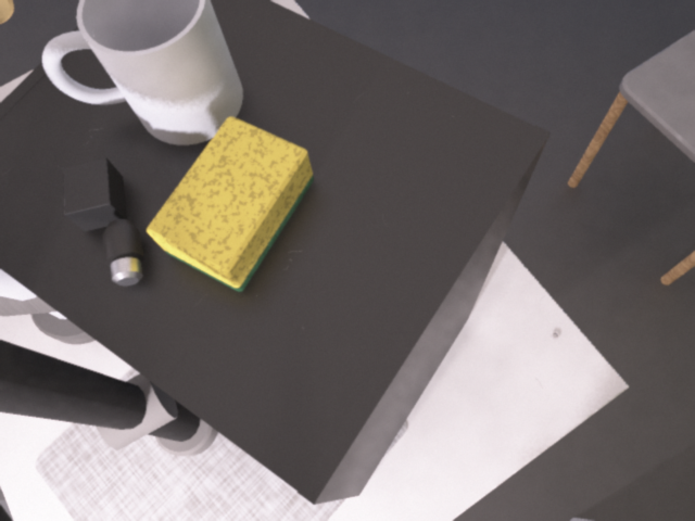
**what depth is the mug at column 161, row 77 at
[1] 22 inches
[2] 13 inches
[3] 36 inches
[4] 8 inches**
2

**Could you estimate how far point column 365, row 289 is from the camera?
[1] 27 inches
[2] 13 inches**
2

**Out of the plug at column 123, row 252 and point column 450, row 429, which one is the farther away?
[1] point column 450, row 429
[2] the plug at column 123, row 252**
1

